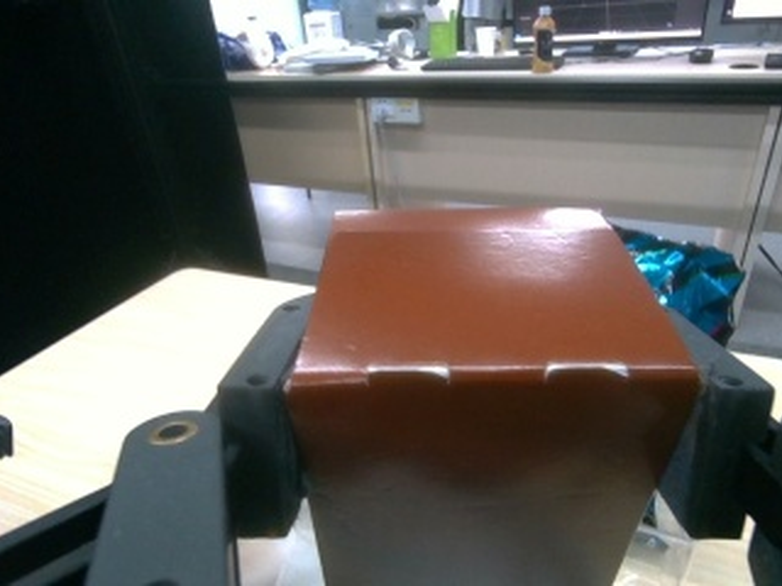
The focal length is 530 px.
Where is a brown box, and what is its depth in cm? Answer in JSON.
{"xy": [494, 389], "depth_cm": 6.7}
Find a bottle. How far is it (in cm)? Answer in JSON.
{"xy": [543, 28], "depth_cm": 141.0}
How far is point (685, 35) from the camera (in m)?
1.590
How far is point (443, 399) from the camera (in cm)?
6.8
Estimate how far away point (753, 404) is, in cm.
6.8
